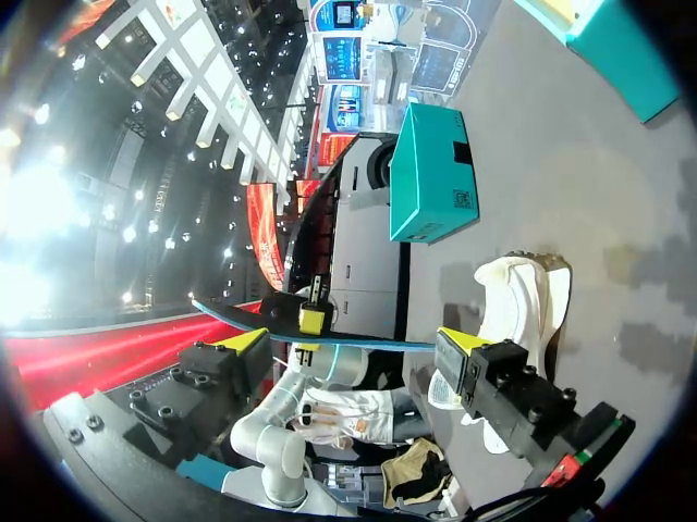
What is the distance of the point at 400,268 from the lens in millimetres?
2783

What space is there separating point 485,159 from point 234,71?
7.947 metres

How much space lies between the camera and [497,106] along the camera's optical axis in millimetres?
316

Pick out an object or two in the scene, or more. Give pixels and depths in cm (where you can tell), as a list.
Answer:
- box (430, 175): 44.6 cm
- shoe (525, 299): 19.0 cm
- insole (359, 343)

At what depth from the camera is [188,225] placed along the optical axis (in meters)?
4.986

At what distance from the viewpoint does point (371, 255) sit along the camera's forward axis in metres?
2.772

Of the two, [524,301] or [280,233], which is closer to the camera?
[524,301]

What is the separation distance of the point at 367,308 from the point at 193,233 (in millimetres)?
5228

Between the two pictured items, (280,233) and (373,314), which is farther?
(280,233)

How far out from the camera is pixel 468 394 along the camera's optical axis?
0.242 ft

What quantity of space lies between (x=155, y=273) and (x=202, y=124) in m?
4.226

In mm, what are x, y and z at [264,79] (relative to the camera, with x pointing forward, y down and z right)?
(6231, -6190, -3234)

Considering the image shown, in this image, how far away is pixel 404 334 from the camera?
2704 mm

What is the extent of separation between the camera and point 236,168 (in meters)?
6.340

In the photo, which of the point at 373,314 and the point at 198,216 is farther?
the point at 198,216

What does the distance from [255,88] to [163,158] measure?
13.482 feet

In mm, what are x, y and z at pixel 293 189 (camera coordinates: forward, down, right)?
(6871, -1894, -1863)

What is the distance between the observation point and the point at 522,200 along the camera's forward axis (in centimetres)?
29.0
